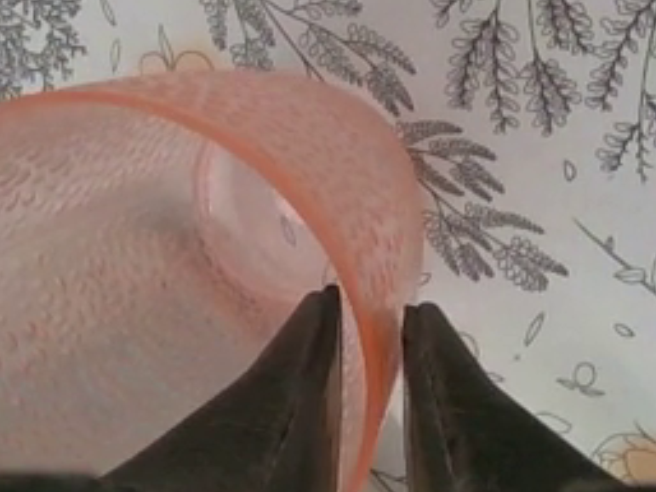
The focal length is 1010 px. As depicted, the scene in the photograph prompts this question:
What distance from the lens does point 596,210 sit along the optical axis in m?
0.21

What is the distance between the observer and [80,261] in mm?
201

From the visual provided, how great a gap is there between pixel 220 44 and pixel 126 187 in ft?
0.15

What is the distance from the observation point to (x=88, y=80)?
9.90 inches

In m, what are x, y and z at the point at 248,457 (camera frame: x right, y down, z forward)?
(-0.007, 0.018, 0.087)

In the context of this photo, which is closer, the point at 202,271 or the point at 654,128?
the point at 654,128

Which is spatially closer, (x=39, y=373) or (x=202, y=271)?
(x=39, y=373)

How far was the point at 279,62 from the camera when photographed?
0.753ft

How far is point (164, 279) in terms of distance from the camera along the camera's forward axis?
222mm

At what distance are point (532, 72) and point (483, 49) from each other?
0.45 inches

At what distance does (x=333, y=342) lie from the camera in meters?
0.13

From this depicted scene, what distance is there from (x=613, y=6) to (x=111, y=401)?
4.93 inches

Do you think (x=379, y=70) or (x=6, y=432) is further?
(x=379, y=70)

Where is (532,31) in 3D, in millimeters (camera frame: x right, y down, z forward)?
(43, -45, 205)

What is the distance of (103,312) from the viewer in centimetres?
20.3

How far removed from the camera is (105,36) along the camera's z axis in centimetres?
24.6

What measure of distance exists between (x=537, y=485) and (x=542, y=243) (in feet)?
0.46

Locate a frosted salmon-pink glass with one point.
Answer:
(98, 284)
